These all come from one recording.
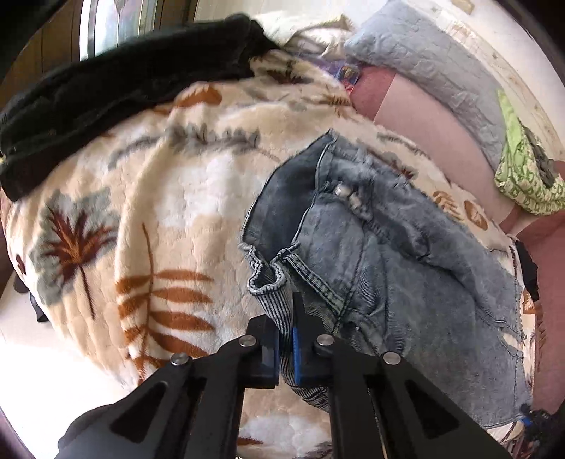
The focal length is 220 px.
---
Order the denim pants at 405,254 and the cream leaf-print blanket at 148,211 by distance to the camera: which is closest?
cream leaf-print blanket

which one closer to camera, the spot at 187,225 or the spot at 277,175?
spot at 187,225

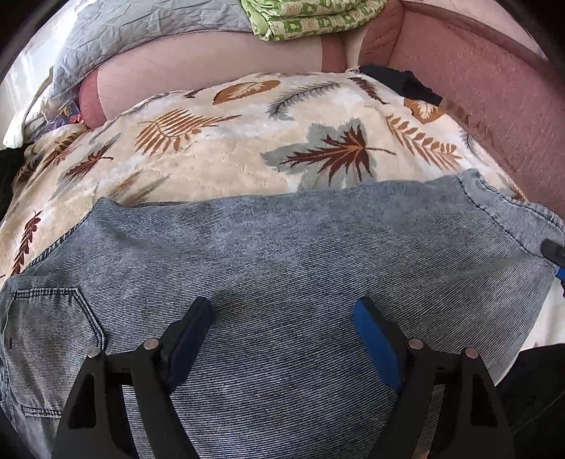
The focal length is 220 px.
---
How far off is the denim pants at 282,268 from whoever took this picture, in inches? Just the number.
5.0

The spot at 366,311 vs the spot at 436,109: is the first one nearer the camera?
yes

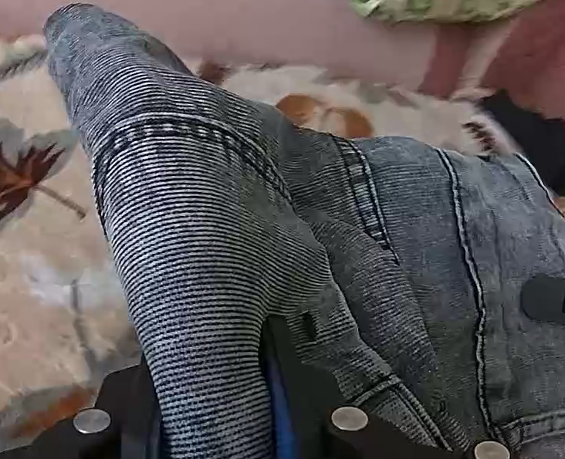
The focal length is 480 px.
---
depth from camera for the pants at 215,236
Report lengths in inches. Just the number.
3.9

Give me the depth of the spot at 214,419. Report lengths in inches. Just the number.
3.2

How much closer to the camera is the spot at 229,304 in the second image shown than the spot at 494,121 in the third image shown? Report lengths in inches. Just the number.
22.4

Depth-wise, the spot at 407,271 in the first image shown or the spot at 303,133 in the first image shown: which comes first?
spot at 407,271 in the first image shown

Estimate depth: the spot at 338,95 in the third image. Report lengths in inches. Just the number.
22.0

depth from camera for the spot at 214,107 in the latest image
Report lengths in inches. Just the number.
4.8

